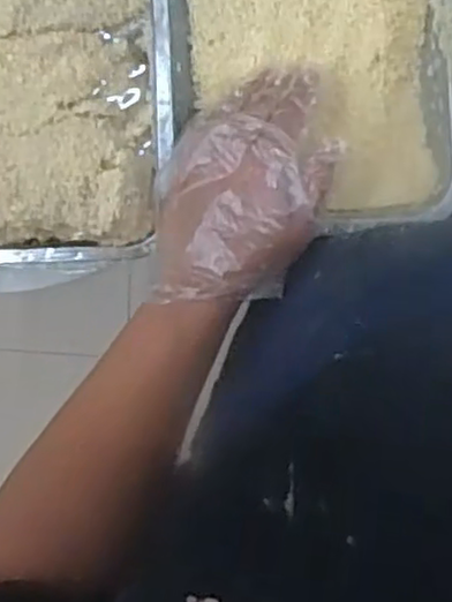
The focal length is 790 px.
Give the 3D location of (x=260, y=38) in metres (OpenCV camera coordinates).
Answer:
(0.025, -0.192, 0.557)

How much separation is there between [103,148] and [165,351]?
14.1 cm

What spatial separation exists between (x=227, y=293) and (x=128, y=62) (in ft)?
0.569

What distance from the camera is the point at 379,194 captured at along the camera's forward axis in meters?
0.557

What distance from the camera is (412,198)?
1.811 ft

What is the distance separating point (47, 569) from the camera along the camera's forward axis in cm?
43.5

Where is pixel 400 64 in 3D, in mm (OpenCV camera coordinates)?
(125, -169, 547)

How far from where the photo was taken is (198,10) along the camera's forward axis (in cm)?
54.9

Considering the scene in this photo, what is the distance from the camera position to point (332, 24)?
55.2 centimetres

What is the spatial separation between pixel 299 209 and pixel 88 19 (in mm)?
189

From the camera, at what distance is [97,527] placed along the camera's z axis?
44.7 centimetres

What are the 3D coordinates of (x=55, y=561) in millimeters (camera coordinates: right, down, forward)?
(-89, 134, 437)

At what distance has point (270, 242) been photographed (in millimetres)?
496

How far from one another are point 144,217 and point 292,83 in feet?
0.457

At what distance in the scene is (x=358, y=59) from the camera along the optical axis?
1.811 ft

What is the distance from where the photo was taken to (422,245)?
40.4 cm
